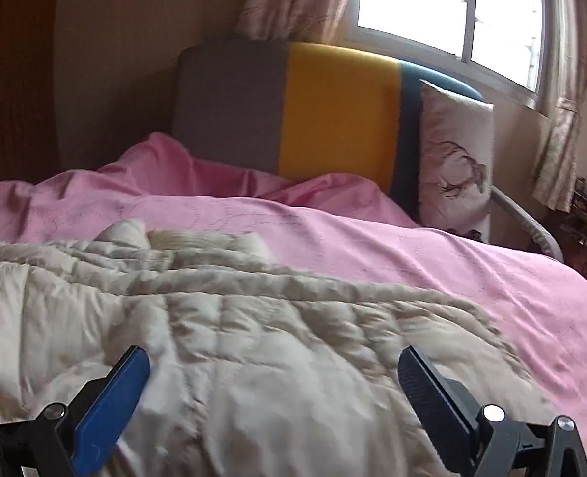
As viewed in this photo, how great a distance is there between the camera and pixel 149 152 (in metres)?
0.752

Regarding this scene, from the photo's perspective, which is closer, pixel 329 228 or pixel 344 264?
pixel 344 264

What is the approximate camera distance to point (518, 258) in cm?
40.2

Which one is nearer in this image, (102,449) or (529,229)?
(102,449)

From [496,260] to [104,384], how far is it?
47.6cm

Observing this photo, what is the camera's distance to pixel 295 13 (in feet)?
2.821

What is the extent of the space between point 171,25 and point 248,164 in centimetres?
72.0

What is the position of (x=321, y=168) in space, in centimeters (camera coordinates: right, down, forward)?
(8.8, -21.9, 92.3)

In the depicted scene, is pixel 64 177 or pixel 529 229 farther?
pixel 529 229

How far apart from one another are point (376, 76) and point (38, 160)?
145.9cm

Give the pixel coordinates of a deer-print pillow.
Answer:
(457,163)

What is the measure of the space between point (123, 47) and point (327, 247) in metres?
1.269

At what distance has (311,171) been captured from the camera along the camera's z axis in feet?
3.036

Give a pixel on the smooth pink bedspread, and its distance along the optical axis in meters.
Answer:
(444, 261), 0.356 meters

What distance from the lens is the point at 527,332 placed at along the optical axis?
25.6cm

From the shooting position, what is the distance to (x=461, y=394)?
0.245ft

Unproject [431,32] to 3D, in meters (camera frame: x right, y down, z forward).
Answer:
(0.631, -0.937, 1.024)

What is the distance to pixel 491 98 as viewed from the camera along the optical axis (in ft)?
3.553

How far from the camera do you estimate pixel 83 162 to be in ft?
3.910
